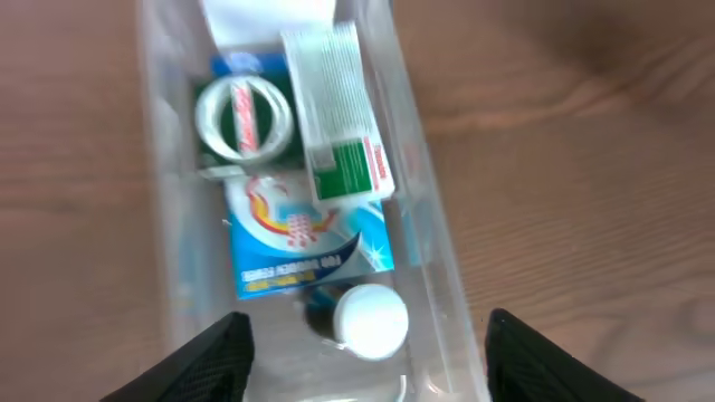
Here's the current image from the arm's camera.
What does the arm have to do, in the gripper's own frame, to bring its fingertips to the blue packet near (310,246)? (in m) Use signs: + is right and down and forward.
(-0.032, 0.058, 0.129)
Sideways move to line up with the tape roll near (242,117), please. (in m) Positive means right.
-0.073
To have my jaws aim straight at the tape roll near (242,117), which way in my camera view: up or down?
up
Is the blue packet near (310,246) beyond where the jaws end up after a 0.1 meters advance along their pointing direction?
yes
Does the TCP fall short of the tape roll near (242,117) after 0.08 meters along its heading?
yes
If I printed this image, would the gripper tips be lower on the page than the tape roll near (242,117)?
yes
